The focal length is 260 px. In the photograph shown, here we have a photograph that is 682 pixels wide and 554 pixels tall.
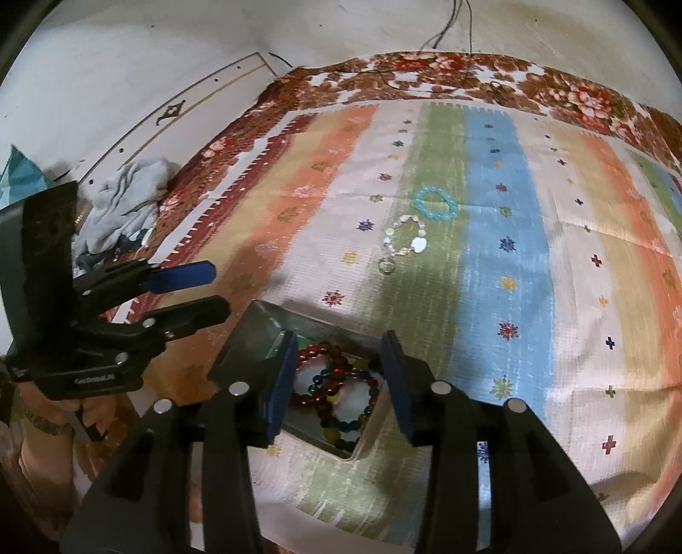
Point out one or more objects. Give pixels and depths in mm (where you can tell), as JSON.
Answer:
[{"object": "small ring", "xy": [387, 266]}, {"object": "metal tin", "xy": [319, 440]}, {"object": "turquoise bead bracelet", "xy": [436, 203]}, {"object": "striped cloth", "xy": [533, 277], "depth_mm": 242}, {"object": "white shell bracelet", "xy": [407, 241]}]

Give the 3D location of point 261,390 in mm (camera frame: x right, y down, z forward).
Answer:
(-26, 38, 78)

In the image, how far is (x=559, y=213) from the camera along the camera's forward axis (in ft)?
0.898

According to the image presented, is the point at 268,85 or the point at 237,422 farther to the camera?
the point at 268,85

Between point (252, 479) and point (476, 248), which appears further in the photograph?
point (476, 248)

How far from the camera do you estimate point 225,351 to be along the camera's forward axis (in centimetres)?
21.1

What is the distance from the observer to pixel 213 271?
7.14 inches

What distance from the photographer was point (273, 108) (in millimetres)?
786

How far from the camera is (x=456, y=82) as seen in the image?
601 mm

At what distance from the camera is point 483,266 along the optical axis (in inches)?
10.59

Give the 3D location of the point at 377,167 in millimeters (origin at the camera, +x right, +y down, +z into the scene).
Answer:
(64, -188, 426)

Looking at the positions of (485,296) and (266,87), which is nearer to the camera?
(485,296)

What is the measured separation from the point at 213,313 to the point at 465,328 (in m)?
0.222

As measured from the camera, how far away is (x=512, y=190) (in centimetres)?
32.1

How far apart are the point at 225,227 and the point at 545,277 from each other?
49.9cm

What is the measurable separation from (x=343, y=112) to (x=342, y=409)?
69.6cm

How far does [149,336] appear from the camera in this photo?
105 millimetres
